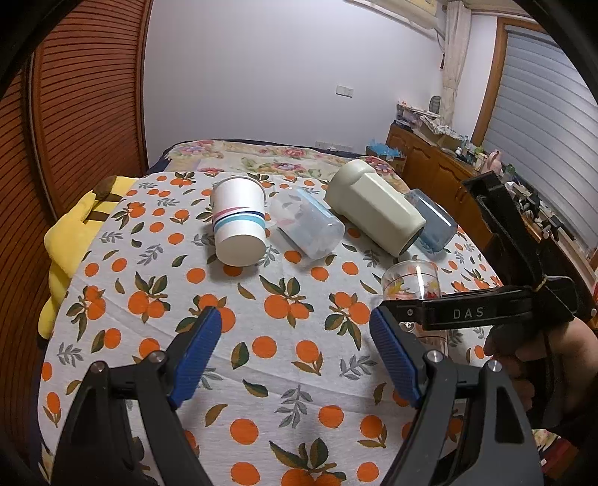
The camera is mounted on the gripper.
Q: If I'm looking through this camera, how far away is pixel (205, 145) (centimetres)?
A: 112.2 centimetres from the camera.
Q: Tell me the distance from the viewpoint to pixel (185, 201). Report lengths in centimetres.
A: Pixel (185, 201) sits about 30.9 centimetres away.
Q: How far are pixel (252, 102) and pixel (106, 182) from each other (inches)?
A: Estimated: 67.7 inches.
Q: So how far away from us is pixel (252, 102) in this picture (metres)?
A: Maybe 1.704 metres.
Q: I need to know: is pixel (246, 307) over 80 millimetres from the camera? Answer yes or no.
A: yes
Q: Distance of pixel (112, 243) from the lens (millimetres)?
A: The camera is 220 millimetres from pixel (112, 243).
